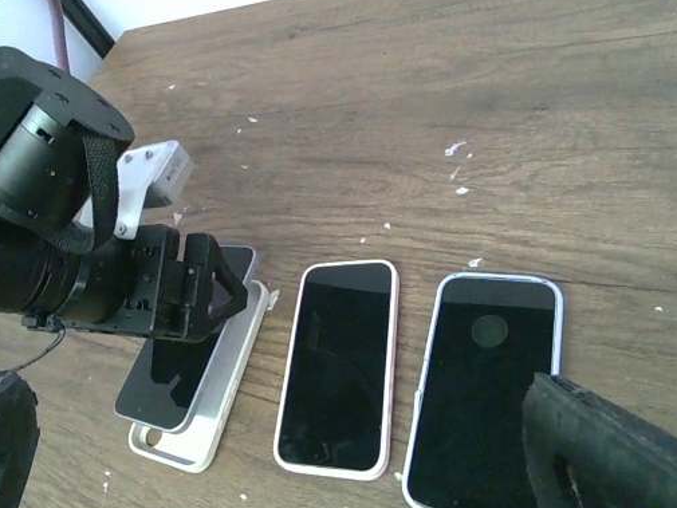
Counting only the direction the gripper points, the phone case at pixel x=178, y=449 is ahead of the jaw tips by 202 mm.
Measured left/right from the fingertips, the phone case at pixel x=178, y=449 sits 72 mm to the left.
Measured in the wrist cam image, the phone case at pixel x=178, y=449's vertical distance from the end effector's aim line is 245 mm down.
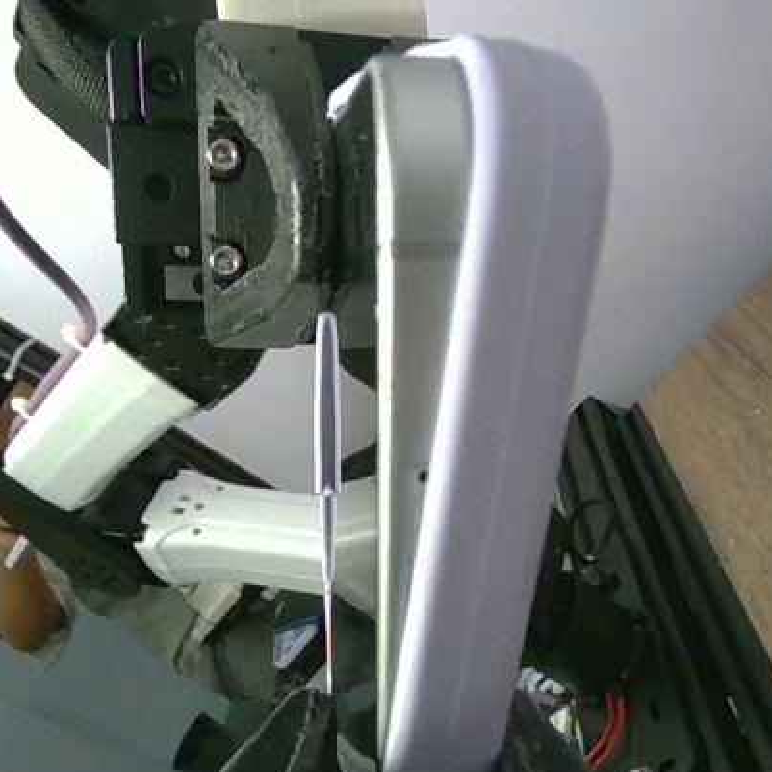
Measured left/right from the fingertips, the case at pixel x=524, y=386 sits 10 mm to the right.
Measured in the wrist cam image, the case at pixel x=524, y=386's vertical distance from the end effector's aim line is 50 mm up.
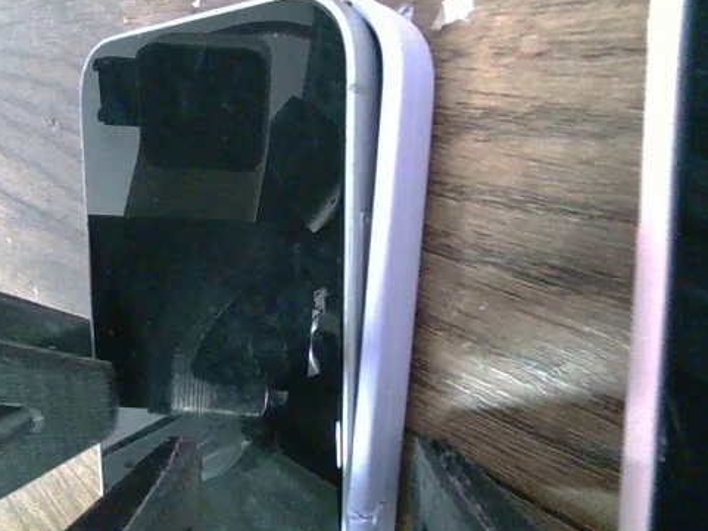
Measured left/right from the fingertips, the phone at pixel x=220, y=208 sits 16 mm to the left.
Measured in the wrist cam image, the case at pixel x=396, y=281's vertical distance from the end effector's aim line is 31 mm up.
